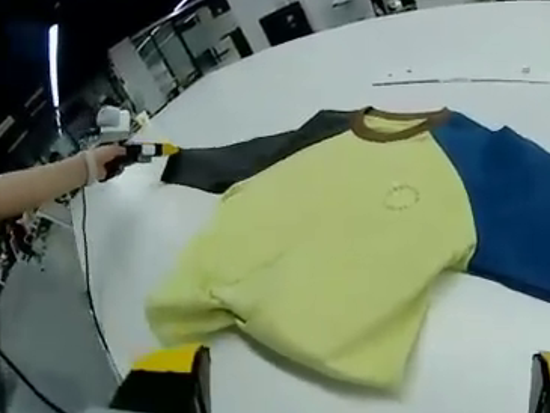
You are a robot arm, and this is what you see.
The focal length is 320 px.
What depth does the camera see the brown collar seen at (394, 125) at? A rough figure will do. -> about 36 centimeters
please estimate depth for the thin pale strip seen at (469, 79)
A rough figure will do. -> about 37 centimeters
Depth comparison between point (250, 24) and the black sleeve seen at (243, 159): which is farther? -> point (250, 24)
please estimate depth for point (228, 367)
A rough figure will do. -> about 24 centimeters
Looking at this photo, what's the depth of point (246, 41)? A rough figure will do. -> about 324 centimeters
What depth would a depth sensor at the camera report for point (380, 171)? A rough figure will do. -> about 31 centimeters
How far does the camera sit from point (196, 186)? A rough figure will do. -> about 54 centimeters
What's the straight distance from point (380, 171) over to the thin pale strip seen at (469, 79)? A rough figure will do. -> about 23 centimeters
